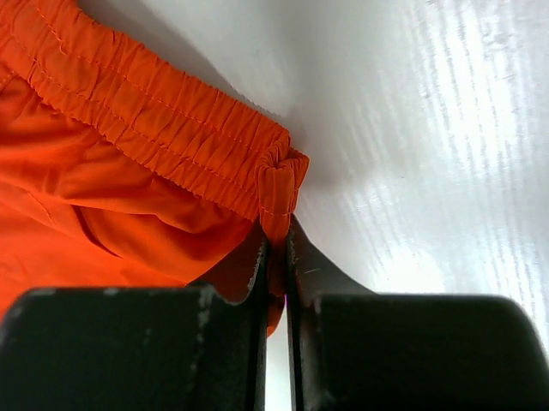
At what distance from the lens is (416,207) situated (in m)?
0.166

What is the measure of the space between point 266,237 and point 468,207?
0.346ft

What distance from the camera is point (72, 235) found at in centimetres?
19.9

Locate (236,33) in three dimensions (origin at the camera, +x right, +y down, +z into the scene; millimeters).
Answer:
(-21, -79, 150)

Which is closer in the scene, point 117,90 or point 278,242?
point 278,242

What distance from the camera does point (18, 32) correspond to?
0.553 feet

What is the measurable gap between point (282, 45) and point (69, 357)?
5.75 inches

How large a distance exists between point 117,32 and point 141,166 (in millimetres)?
69

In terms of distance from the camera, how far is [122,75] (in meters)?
0.167

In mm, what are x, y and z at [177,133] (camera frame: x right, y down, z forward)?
(-52, -36, 163)

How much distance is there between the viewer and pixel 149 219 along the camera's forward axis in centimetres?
18.4

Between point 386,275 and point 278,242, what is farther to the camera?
point 386,275

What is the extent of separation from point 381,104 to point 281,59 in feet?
0.166

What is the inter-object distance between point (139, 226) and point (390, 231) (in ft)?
0.466

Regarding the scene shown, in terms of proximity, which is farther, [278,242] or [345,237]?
[345,237]

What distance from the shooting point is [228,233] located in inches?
6.91

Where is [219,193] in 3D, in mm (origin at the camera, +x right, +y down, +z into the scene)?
(-32, -5, 168)

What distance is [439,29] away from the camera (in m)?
0.131

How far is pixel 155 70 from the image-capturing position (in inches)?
6.41

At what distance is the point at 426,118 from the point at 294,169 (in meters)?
0.064

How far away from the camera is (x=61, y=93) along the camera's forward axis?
0.176 metres
